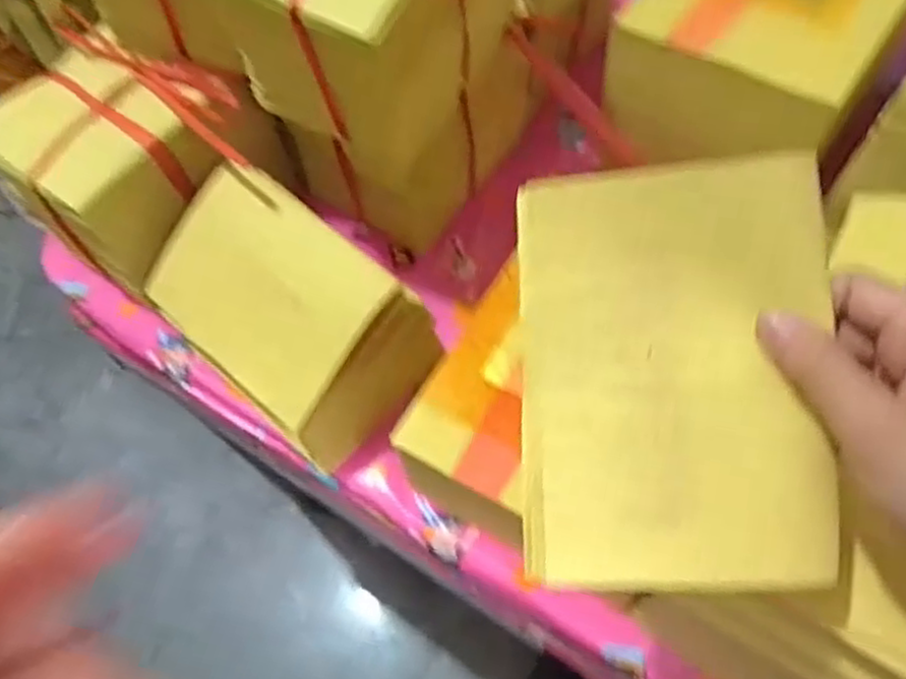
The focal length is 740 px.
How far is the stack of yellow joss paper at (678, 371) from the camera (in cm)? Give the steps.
Endpoints: (684, 162), (684, 591)
True size ≈ 16.8 cm
Size in pixels = 591 - 162 = 429 px
Depth = focal length × true size / size in pixels = 740 × 16.8 / 429 = 29.0 cm
